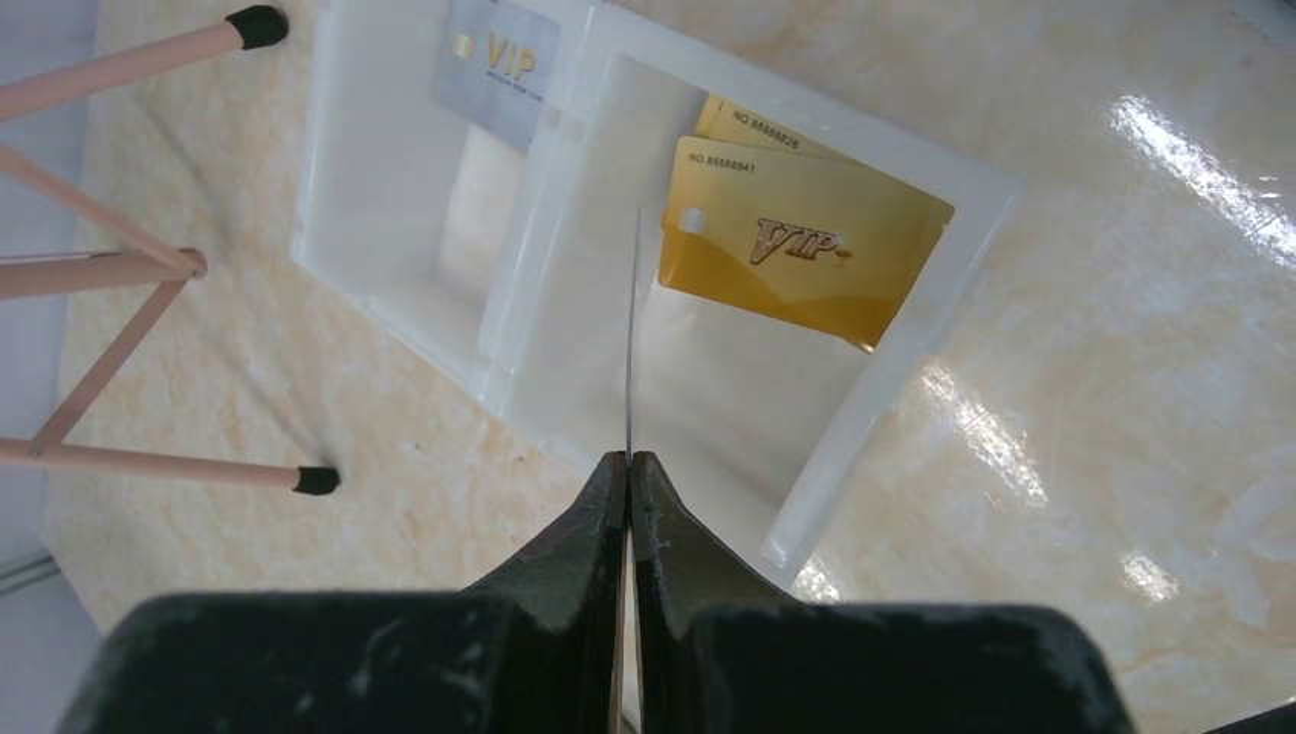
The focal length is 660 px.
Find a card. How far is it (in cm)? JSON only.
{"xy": [803, 236], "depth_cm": 21.5}
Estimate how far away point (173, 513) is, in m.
0.621
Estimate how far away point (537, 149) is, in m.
0.204
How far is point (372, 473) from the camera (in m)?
0.432
